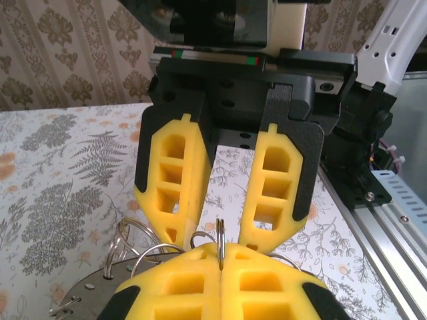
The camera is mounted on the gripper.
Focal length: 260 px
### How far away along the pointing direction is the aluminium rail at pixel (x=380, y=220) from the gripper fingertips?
0.223 meters

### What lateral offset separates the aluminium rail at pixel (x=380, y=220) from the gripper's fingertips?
right by 0.231 meters

